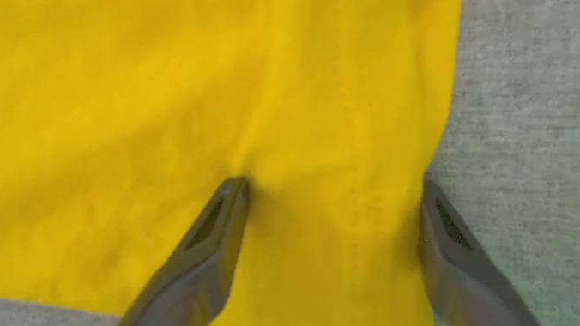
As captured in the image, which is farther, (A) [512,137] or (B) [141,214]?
(B) [141,214]

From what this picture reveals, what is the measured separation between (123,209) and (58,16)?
50mm

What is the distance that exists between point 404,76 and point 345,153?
0.021 meters

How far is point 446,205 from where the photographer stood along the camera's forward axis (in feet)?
0.288

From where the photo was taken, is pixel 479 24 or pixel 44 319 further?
pixel 44 319

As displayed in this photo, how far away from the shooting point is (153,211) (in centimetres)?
11.0

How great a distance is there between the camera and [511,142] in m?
0.086

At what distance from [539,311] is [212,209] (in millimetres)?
74

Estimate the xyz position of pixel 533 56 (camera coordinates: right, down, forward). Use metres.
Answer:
(0.051, -0.022, 0.083)

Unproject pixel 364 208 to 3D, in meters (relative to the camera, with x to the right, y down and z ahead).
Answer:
(0.016, 0.010, 0.092)

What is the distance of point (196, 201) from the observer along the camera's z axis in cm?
10.6

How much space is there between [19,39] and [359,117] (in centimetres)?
8.8

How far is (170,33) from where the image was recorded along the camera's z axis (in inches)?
3.92

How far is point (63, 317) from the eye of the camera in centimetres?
12.4

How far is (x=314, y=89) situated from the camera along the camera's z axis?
0.294 feet

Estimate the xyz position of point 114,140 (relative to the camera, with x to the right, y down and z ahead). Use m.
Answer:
(-0.042, -0.006, 0.106)

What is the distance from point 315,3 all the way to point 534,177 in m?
0.059

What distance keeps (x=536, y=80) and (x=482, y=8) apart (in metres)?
0.019

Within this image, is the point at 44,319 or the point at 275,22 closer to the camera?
the point at 275,22

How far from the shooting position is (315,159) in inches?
3.64

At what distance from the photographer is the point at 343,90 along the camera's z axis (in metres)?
0.088
